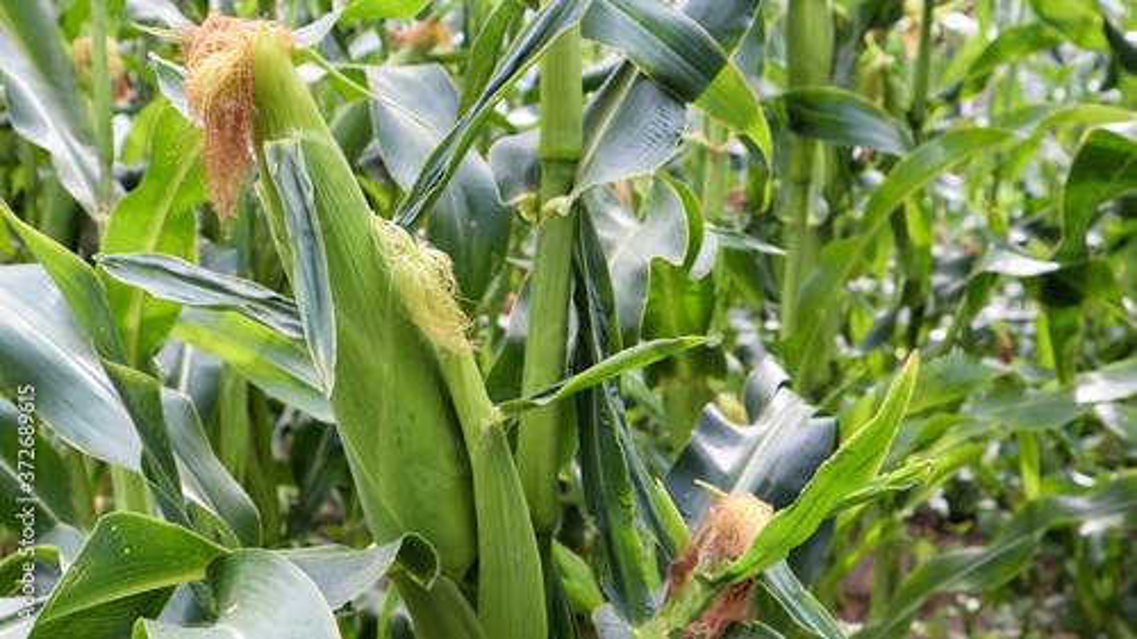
What is the real-world size of the pale yellow corn silk at (223, 101) at its longest? Round it.
4 inches.
What's the spatial distance between the green corn leaf at (155, 230) and the broad green leaf at (606, 449)? Round it.
12 inches.
From where the camera stands, is the pale yellow corn silk at (223, 101) or the green corn leaf at (155, 230) closer?
The pale yellow corn silk.
